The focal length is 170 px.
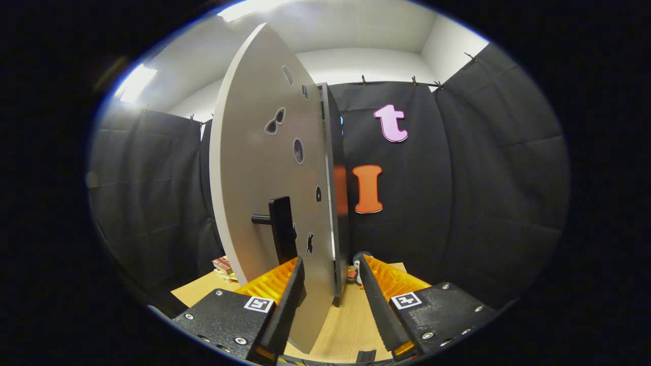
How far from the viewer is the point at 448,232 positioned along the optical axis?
1.021 meters

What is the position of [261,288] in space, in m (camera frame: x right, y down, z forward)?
(-0.047, 0.077, 0.086)

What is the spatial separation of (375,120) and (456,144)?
673mm

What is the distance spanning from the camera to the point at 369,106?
3.628 ft

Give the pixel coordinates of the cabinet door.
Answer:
(265,167)

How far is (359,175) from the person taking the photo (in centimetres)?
114.2

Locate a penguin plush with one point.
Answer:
[356,271]

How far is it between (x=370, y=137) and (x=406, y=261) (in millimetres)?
1118

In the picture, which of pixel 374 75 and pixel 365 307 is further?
pixel 374 75

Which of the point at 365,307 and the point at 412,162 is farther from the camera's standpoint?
the point at 412,162

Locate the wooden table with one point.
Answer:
[351,325]

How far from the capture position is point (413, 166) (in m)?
1.067

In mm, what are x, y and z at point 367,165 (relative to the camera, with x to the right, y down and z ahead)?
(260, -189, 1128)

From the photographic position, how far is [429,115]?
39.69 inches

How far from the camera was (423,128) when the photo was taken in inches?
40.50

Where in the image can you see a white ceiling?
(356, 25)

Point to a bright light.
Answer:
(132, 81)

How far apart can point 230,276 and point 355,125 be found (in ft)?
4.482

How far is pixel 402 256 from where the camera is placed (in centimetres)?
111.1

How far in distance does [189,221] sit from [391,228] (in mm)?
1470

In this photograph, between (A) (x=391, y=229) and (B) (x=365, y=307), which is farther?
(A) (x=391, y=229)

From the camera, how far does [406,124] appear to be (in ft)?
3.473
